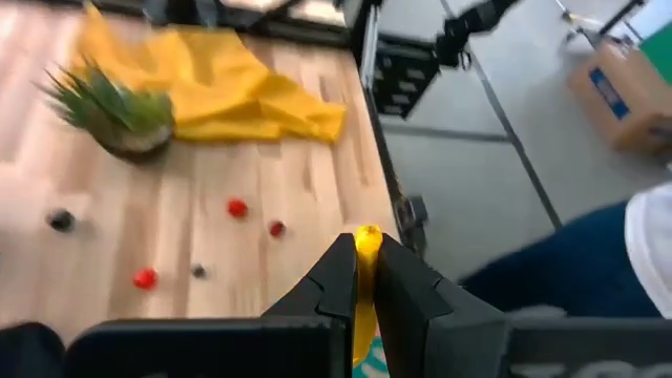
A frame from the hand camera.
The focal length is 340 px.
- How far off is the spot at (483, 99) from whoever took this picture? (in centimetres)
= 238.8
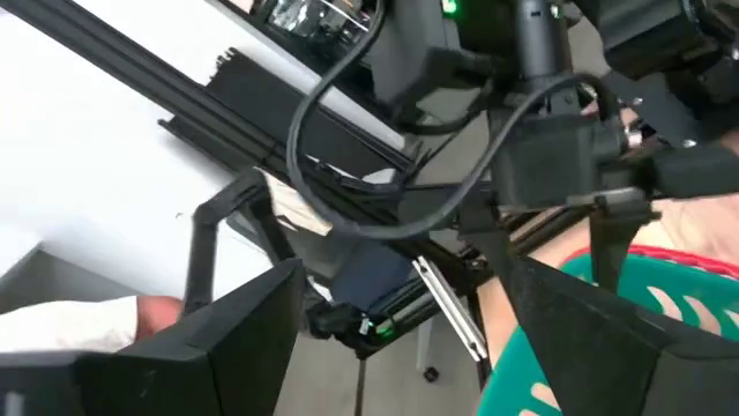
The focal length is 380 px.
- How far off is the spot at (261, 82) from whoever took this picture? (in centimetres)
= 325.4
